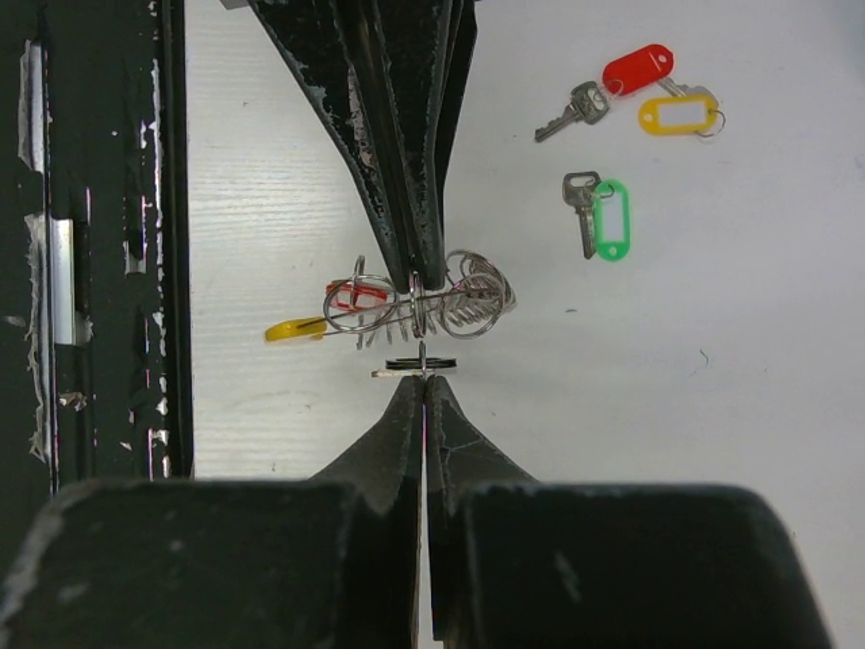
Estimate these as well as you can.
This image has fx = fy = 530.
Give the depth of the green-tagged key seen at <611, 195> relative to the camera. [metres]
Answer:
0.316 m
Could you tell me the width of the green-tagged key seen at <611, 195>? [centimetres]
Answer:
2.2 cm
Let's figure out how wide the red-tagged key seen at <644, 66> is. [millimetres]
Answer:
21 mm
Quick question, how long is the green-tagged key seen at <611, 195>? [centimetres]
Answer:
4.8 cm
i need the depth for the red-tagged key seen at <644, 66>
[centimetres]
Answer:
31.9 cm
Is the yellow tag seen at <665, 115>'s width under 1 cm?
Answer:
no
